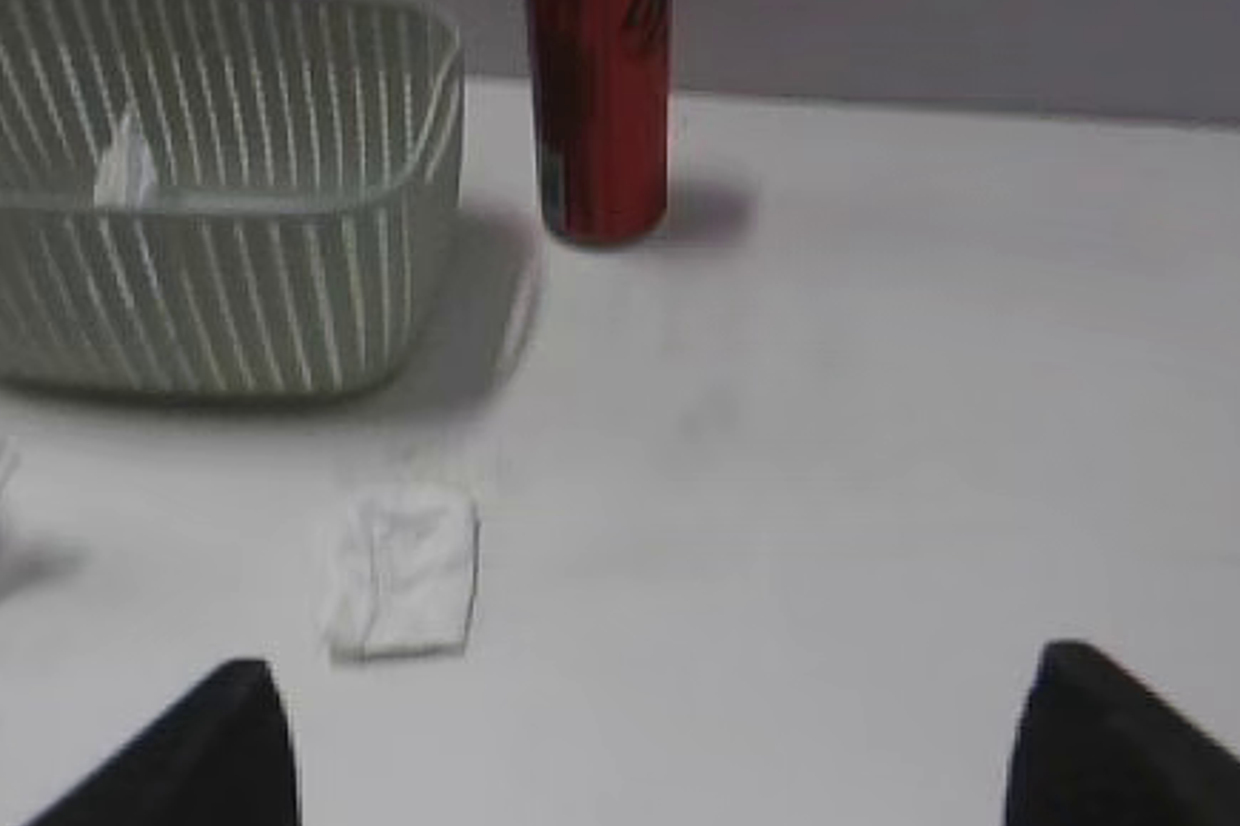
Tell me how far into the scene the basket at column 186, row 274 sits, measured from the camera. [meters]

About 0.465m.

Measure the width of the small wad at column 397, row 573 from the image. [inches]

It's about 1.9in across.

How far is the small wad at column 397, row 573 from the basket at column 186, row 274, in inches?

About 4.8in.

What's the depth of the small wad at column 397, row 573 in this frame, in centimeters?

Roughly 45.9cm from the viewpoint.

